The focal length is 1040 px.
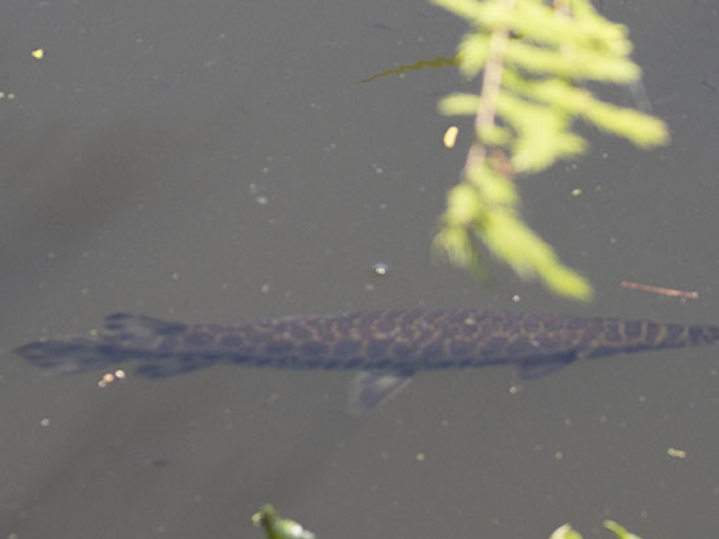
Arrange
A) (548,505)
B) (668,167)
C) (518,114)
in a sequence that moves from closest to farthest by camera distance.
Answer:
(518,114)
(548,505)
(668,167)

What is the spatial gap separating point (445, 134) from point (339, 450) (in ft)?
4.31

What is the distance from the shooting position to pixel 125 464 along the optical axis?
339 centimetres

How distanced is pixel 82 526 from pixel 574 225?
2.03m

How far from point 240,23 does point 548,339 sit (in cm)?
182

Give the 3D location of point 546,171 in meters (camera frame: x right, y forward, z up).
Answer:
(0.72, 4.00, 0.37)

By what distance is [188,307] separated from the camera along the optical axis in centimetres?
368

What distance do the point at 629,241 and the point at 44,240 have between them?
215 cm

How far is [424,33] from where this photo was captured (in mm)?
4269

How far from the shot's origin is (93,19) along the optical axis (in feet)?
14.1

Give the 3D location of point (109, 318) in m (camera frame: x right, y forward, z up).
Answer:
(-0.87, 3.62, -0.17)

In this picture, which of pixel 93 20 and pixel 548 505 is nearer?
pixel 548 505

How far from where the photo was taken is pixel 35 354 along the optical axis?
353 cm

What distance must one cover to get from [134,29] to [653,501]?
271cm

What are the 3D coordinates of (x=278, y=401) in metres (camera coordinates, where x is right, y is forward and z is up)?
(-0.28, 3.58, -0.46)

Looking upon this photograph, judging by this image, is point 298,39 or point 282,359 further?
point 298,39

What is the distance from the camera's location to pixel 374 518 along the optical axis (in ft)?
11.0

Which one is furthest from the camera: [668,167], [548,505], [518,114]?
[668,167]

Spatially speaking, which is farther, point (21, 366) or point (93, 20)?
point (93, 20)

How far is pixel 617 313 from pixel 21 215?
7.25 ft

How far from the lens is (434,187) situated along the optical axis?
392 cm

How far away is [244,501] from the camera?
3348 millimetres

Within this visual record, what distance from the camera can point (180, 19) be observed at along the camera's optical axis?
4325mm
